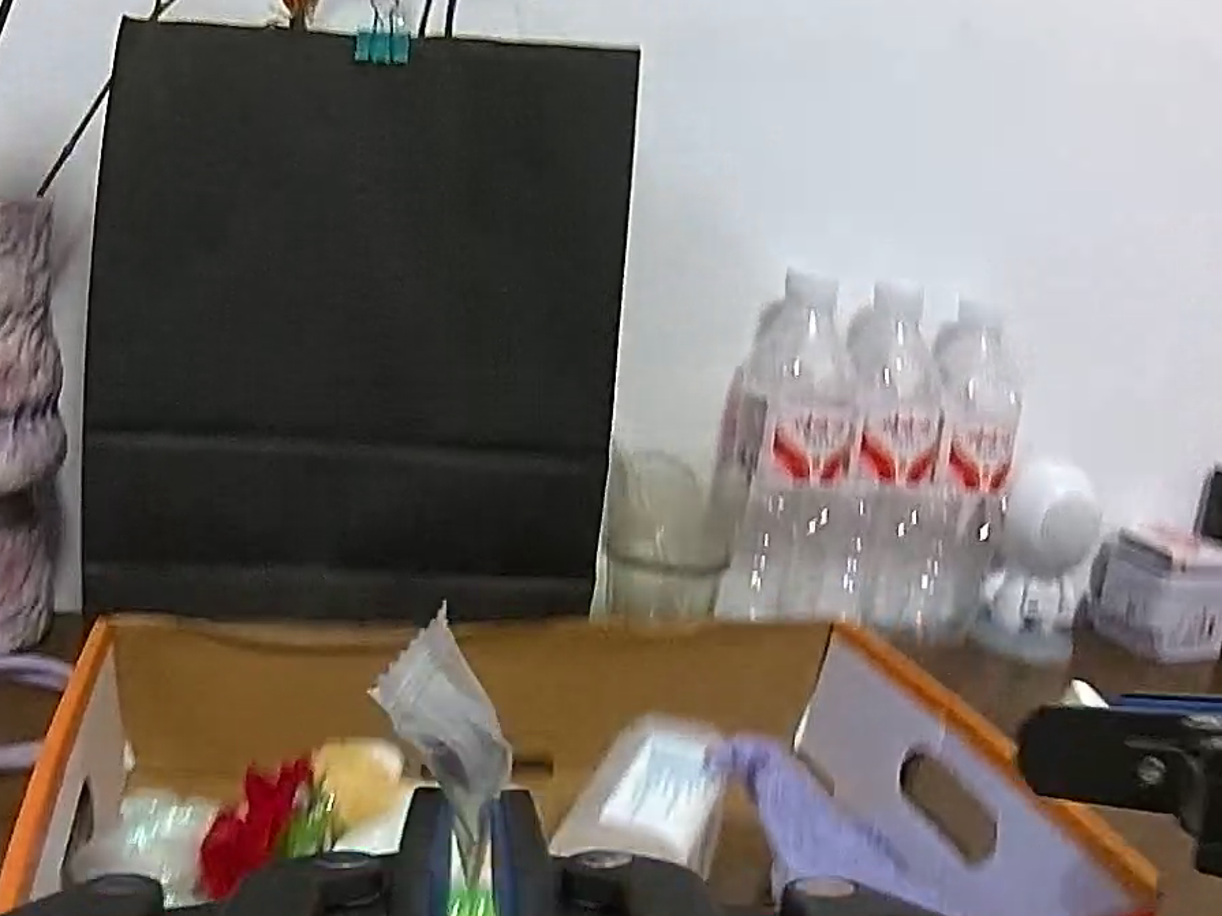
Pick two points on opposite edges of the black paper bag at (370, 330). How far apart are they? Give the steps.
Actual span ≈ 24.3 cm
Endpoints: (88, 313), (616, 345)
Span in pixels = √((616 - 88)² + (345 - 313)²) = 529 px
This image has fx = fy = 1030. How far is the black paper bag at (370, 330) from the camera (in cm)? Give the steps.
Distance = focal length · actual span / span in pixels = 1030 · 24.3 / 529 = 47.3 cm
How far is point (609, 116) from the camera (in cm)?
43.1
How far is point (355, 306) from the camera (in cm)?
45.5
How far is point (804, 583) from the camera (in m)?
0.606
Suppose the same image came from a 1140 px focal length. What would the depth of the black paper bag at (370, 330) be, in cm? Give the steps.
Distance = focal length · actual span / span in pixels = 1140 · 24.3 / 529 = 52.4 cm
